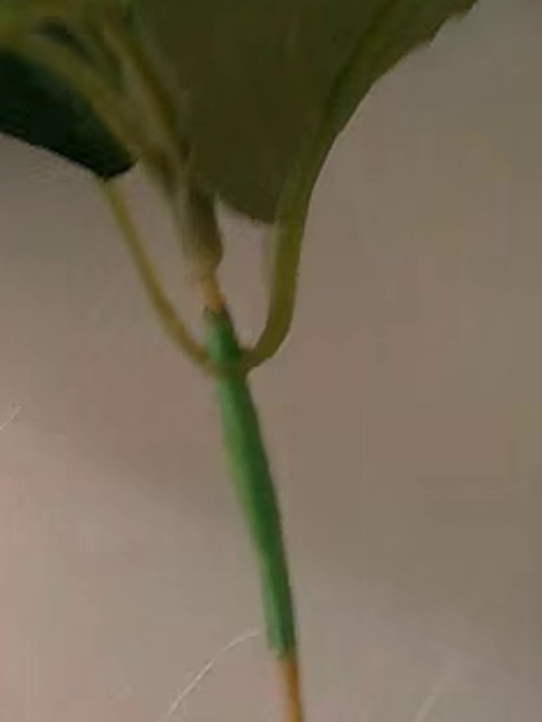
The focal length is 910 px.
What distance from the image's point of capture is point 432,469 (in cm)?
14.3

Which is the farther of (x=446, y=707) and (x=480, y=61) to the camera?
(x=446, y=707)

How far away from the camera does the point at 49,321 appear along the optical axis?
0.14m

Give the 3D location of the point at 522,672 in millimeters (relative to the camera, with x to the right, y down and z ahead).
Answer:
(38, 47, 150)

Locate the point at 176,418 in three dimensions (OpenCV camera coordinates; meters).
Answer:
(-0.015, 0.009, 0.140)

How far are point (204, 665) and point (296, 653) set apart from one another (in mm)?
15

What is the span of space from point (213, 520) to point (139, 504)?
1.2 centimetres

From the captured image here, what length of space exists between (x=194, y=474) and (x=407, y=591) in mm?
37

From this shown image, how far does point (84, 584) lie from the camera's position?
145 millimetres

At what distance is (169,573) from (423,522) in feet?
0.13

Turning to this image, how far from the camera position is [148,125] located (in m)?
0.13

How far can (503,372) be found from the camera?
5.51 inches

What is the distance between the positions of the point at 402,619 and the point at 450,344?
0.04 meters

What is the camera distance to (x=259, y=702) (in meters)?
0.15

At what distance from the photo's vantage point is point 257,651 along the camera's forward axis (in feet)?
0.48

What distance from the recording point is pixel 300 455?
0.14 metres

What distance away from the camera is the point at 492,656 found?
0.15 metres

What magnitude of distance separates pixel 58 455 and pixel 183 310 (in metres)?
0.03

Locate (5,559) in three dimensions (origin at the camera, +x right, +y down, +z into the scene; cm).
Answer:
(-4.2, 3.1, 14.3)
